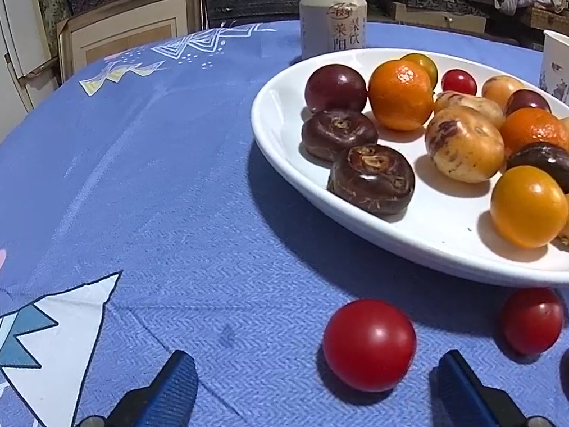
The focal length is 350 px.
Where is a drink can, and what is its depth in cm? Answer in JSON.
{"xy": [331, 12], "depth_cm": 24.9}
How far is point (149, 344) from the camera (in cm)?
13.1
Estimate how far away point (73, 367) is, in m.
0.122
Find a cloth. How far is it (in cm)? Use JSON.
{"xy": [128, 227], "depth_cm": 17.4}
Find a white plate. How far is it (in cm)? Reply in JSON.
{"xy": [447, 232], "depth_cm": 15.3}
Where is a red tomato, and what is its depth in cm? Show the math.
Position in the image: (369, 344)
Opposite edges: (326, 327), (410, 362)
Size in pixels = sqrt((410 - 326)^2 + (362 - 327)^2) = 91 px
Physical size ≈ 2.9 cm
Distance from the camera = focal length * physical size / size in pixels = 350 * 2.9 / 91 = 11.2 cm
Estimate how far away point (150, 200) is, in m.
0.187
